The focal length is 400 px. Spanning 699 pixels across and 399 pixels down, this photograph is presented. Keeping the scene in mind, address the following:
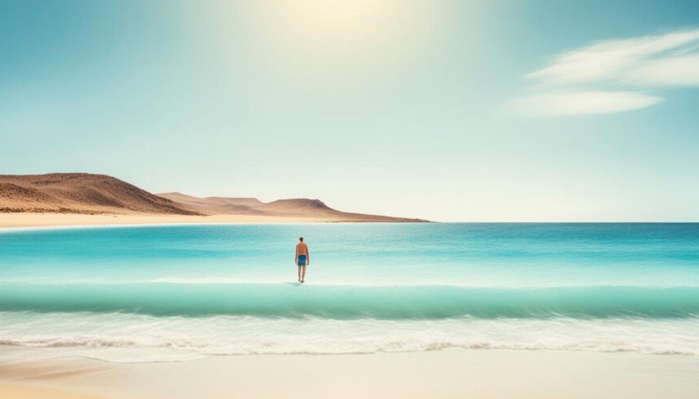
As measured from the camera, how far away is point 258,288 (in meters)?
10.8

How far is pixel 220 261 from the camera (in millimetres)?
18822

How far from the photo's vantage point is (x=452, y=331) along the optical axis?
6.68 metres

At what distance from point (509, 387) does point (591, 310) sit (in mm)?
5446

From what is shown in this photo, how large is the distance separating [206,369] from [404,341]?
2.78m

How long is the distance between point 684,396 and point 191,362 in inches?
220

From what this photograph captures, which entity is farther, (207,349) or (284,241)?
(284,241)

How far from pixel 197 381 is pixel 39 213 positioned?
64923 millimetres

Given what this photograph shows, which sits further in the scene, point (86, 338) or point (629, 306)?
point (629, 306)

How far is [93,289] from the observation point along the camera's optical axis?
10521 millimetres

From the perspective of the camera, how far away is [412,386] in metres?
4.28

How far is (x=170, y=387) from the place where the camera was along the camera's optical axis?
428cm

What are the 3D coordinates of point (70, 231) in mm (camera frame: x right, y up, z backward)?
(-27098, -3184, -39729)

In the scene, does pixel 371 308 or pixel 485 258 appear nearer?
pixel 371 308

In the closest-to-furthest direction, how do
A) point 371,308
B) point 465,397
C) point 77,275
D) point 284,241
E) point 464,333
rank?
point 465,397
point 464,333
point 371,308
point 77,275
point 284,241

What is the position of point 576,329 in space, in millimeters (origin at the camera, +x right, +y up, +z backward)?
(3957, -2281, -6852)

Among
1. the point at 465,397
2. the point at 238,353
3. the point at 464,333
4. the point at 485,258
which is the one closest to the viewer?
the point at 465,397

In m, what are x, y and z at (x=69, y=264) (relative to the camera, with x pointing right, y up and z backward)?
(-10.93, -2.58, -15.93)

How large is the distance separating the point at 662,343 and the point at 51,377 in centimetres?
820

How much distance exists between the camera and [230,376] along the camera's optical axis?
15.1ft

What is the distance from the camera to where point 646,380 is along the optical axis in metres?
4.46

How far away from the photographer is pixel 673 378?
450cm

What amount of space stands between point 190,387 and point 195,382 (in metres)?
0.14
